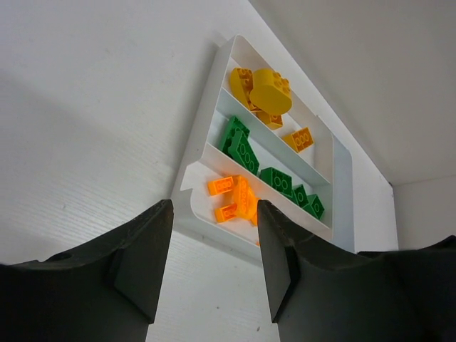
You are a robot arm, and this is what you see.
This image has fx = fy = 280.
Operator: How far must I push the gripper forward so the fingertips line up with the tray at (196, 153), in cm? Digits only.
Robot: 10.9
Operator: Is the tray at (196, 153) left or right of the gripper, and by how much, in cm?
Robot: left: 2.7
